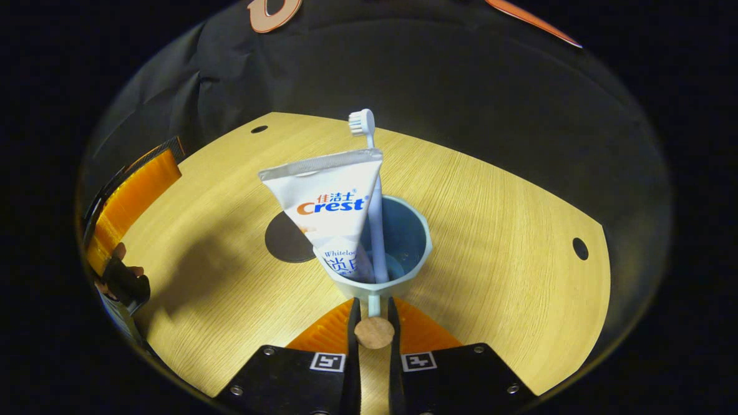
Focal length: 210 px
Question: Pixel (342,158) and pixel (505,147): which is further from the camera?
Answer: Pixel (505,147).

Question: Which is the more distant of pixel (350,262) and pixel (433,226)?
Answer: Pixel (433,226).

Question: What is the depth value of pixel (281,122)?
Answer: 541 mm.

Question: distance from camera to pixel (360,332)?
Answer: 86 mm.

